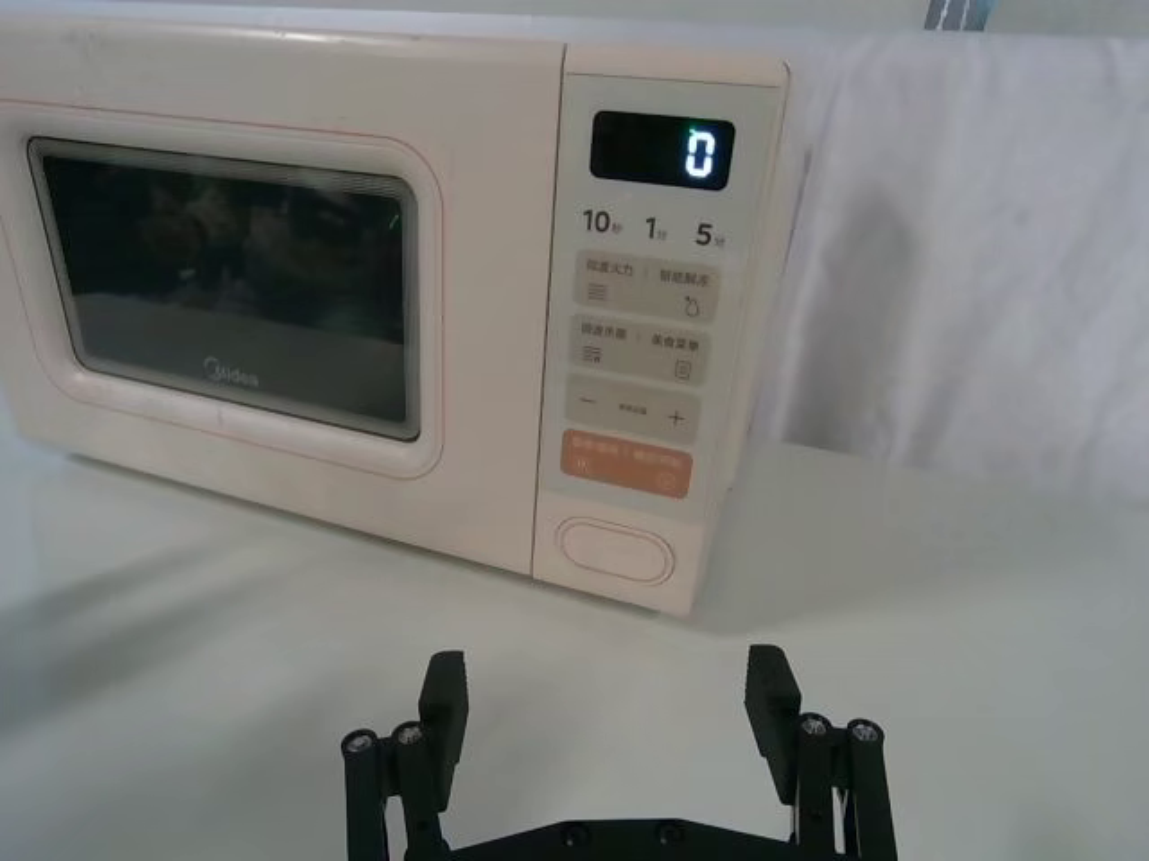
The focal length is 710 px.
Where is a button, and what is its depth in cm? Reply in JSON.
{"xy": [620, 551], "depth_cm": 33.3}
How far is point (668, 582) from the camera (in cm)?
33.2
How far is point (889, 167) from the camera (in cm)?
53.9
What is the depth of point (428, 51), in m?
0.27
